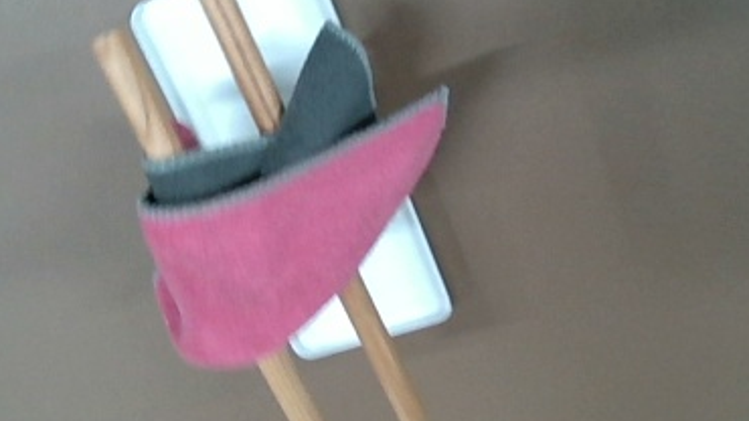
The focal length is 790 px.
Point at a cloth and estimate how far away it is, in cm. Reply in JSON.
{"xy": [260, 227], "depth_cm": 32.3}
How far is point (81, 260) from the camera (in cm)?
49.9
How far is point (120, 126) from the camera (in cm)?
46.0
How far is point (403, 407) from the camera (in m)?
0.40
